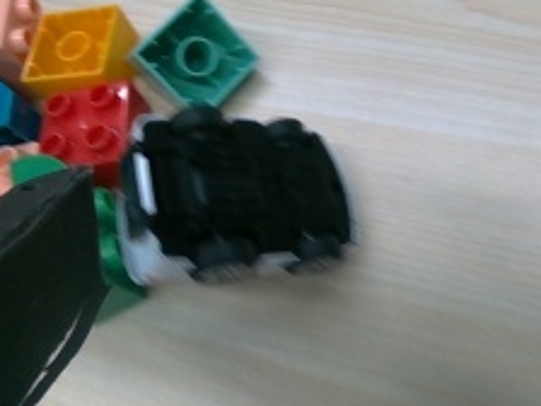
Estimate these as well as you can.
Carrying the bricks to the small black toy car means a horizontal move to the right in the frame.
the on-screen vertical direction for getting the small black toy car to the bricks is up
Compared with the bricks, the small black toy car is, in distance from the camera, closer.
